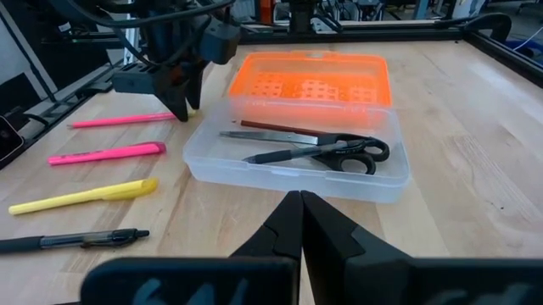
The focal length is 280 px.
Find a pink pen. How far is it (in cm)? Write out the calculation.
Position in the image: (149, 147)
Edges: (47, 159), (165, 146)
Apparent size = sqrt((165 - 47)**2 + (159 - 146)**2) = 119 px
Physical size ~ 13.6 cm
Distance = focal length * physical size / apparent size = 280 * 13.6 / 119 = 32.0 cm
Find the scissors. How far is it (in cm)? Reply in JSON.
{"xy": [333, 152], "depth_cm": 29.1}
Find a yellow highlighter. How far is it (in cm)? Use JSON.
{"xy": [131, 190], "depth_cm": 27.0}
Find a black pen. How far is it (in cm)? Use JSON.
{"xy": [117, 237], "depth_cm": 22.8}
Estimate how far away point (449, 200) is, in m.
0.251
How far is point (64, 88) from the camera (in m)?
2.363
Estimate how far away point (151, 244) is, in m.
0.230
